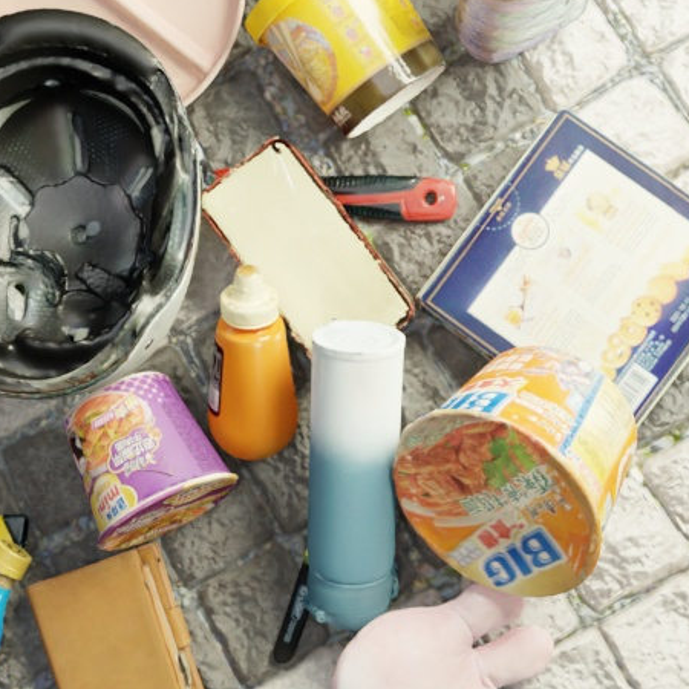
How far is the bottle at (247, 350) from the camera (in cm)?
100.6
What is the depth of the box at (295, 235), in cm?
102.9
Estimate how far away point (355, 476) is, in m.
0.949
